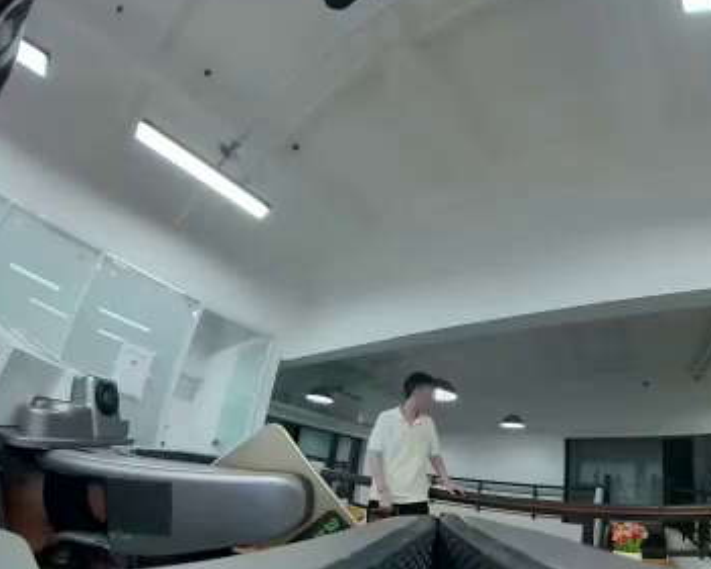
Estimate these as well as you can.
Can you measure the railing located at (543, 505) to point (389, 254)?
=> 3013 millimeters.
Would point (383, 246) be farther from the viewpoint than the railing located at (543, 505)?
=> Yep.
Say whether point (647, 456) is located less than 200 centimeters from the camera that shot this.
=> Nope.
